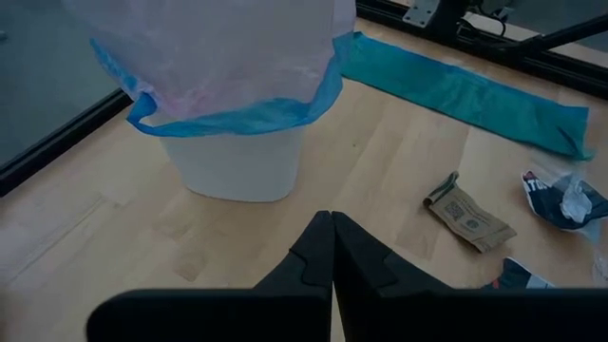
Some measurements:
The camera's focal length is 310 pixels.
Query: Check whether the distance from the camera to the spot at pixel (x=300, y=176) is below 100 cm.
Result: Yes
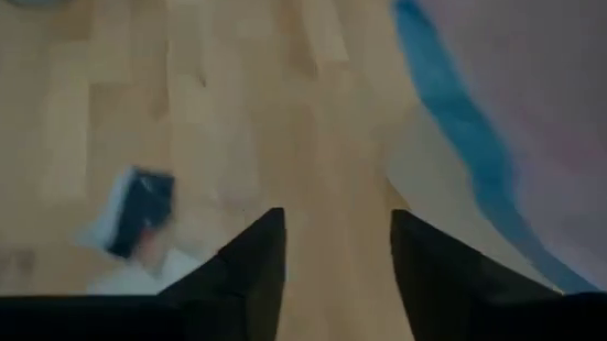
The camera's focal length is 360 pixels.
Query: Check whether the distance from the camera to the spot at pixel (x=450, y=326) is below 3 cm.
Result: No
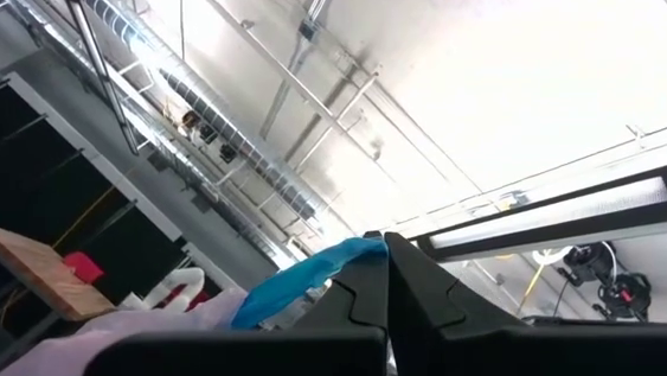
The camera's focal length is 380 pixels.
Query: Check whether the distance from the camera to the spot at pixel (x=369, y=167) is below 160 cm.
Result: No
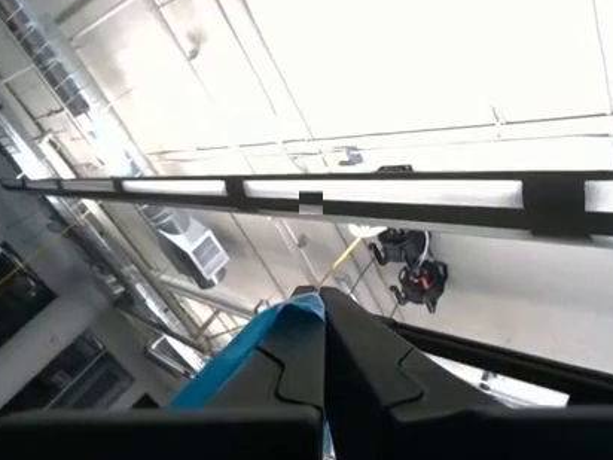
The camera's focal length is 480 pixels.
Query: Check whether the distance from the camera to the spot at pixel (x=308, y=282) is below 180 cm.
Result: No
